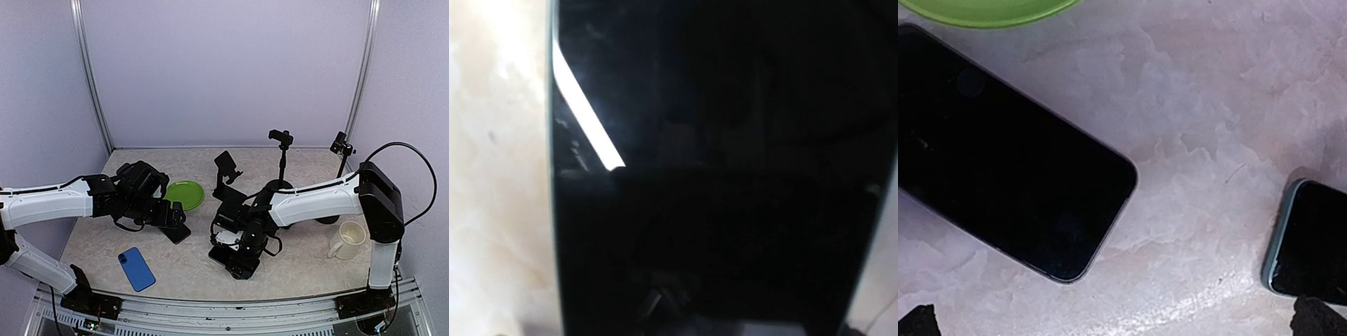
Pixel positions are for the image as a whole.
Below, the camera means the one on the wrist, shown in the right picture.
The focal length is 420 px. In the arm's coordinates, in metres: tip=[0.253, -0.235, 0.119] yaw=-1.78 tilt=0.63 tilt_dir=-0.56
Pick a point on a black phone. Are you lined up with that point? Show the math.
Black phone: pixel (986, 153)
Going straight down, the gripper lands at: (1064, 257)
Error right in the picture ≈ -0.036 m
Error up in the picture ≈ 0.050 m
Picture right, in the arm's axes = (cos(yaw), sin(yaw)) = (cos(-1.78), sin(-1.78)) = (-0.208, -0.978)
Picture up, in the arm's axes = (-sin(yaw), cos(yaw)) = (0.978, -0.208)
Move = error right × picture right + error up × picture up = -0.036 × (-0.208, -0.978) + 0.050 × (0.978, -0.208) = (0.056, 0.025) m
Target = tip + move = (0.253, -0.235) + (0.056, 0.025) = (0.309, -0.210) m
Length of the move = √(0.056² + 0.025²) = 0.061 m
Lined up (within 0.02 m)? 0.061 ≥ 0.02, so no
